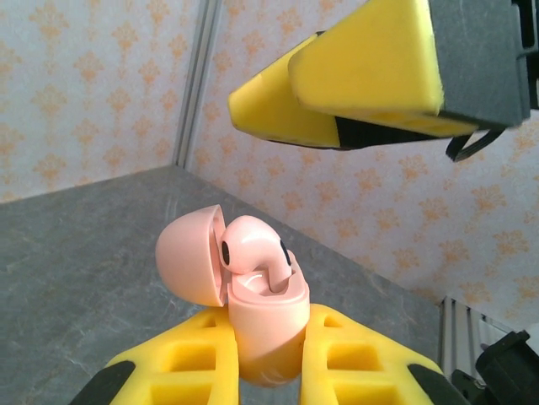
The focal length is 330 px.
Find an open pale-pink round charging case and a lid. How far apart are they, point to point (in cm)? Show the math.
Open pale-pink round charging case: pixel (263, 333), depth ≈ 7.2 cm
Lid: pixel (189, 257), depth ≈ 7.4 cm
Difference across the image ≈ 2.3 cm
Depth difference = 7.4 − 7.2 = 0.2 cm
Straight-line distance = √(difference across the image² + depth difference²) = √(2.3² + 0.2²) = 2.3 cm
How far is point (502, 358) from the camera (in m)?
0.358
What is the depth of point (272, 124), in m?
0.156
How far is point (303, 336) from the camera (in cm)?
7.5
